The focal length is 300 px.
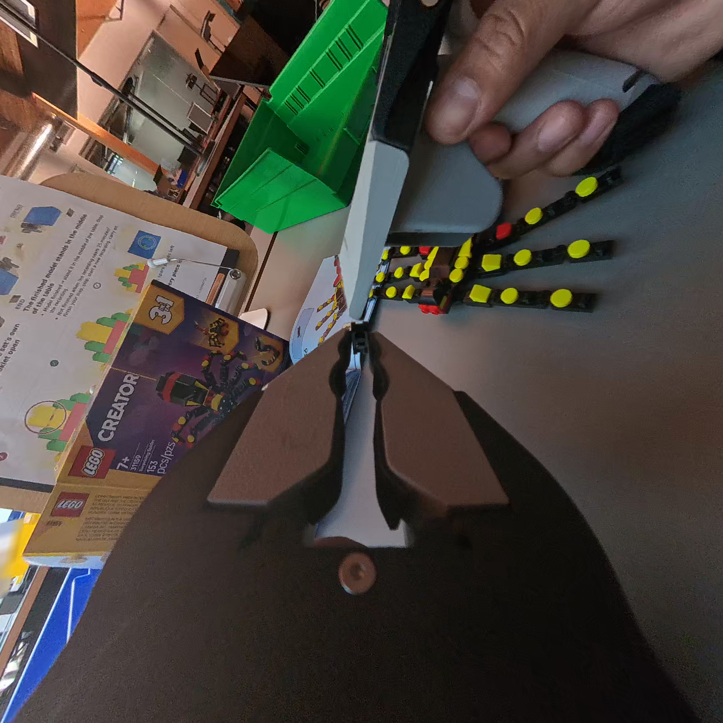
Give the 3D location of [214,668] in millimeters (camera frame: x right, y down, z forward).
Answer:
(-20, 41, 40)

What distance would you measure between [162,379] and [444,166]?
246 mm

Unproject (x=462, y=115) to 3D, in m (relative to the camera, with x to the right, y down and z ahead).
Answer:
(0.035, -0.085, 0.105)

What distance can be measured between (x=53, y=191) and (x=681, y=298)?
0.528 m

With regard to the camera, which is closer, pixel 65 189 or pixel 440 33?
pixel 440 33

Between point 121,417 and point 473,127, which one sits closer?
point 473,127

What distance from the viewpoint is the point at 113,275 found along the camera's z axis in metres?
0.324

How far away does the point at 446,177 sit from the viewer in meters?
0.118

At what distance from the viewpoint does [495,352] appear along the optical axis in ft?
0.538

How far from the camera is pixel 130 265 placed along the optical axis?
1.091ft

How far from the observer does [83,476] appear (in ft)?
0.679

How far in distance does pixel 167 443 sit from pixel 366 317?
18.8cm

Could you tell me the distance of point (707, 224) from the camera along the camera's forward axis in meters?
0.119

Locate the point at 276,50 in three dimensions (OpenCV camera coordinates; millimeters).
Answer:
(-191, -701, 683)

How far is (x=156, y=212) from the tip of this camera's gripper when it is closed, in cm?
35.2

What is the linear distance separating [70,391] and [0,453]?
0.068 m

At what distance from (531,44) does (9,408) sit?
434 millimetres

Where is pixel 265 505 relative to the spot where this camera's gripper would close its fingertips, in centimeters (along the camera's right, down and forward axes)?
(-2.0, 4.5, -8.9)

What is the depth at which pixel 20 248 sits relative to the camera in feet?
1.006

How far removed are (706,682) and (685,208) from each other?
163 millimetres

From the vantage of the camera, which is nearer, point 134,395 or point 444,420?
point 444,420

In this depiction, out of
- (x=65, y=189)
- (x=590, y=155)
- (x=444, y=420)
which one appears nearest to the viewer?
(x=444, y=420)

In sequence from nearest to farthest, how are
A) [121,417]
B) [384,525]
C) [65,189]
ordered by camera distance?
[384,525]
[121,417]
[65,189]

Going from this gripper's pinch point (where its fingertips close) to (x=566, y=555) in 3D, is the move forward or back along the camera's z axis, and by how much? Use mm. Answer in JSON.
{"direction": "back", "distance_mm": 96}

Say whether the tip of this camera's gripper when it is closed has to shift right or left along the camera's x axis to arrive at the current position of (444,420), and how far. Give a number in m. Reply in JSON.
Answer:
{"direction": "right", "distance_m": 0.023}

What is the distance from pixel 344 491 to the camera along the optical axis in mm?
205

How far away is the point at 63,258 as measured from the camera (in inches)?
12.39
